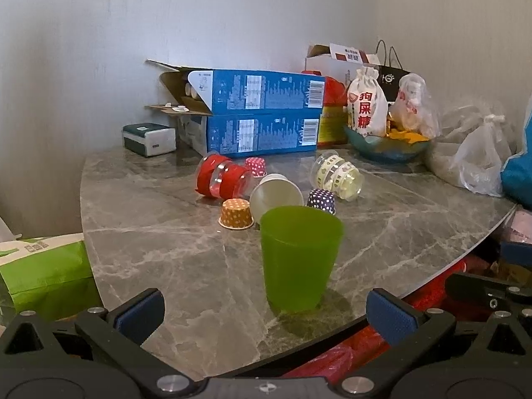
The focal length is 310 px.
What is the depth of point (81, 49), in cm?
61.9
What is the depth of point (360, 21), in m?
1.026
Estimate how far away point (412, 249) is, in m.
0.392
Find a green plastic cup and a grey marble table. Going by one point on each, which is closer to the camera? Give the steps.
Green plastic cup: at (298, 257), depth: about 24.7 cm
Grey marble table: at (164, 232), depth: about 40.1 cm
Comparison: 24.7 < 40.1
Closer to the camera: green plastic cup
